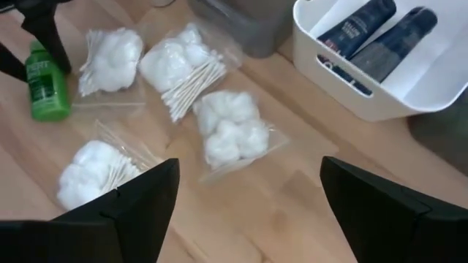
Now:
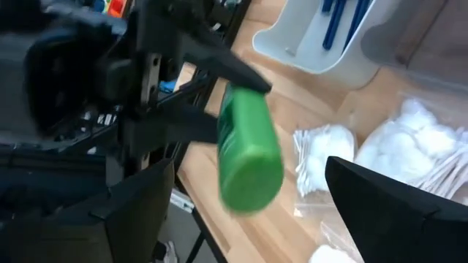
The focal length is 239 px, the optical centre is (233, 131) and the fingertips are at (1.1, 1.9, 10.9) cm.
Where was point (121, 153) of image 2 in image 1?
out of view
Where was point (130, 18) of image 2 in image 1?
out of view
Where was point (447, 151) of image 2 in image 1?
[201, 61]
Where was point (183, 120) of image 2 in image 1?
out of view
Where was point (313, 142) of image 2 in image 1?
[104, 40]
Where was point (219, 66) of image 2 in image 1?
out of view
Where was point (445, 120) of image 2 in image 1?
[206, 40]
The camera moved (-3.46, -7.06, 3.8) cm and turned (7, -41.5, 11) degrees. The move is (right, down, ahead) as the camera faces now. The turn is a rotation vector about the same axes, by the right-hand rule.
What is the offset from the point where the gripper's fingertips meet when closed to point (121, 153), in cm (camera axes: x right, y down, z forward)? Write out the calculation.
Match in image 1: out of view, so can't triangulate
Estimated depth: about 16.4 cm
Right of the camera = (x - centre x) * depth / focal length = (121 - 233) * 16.4 / 239 = -7.7 cm
Down from the camera = (y - centre y) * depth / focal length = (153 - 131) * 16.4 / 239 = 1.5 cm
Offset = (right, down, depth) - fingertips = (-7.7, 1.5, 16.4) - (1.1, 1.9, 10.9) = (-8.8, -0.4, 5.5) cm
Would closing now pinch that exact spot? no
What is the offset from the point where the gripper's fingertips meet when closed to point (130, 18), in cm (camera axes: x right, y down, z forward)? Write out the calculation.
Match in image 1: out of view, so can't triangulate
Estimated depth: about 13.5 cm
Right of the camera = (x - centre x) * depth / focal length = (130 - 233) * 13.5 / 239 = -5.8 cm
Down from the camera = (y - centre y) * depth / focal length = (18 - 131) * 13.5 / 239 = -6.4 cm
Offset = (right, down, depth) - fingertips = (-5.8, -6.4, 13.5) - (1.1, 1.9, 10.9) = (-6.9, -8.3, 2.6) cm
Would closing now pinch that exact spot? no
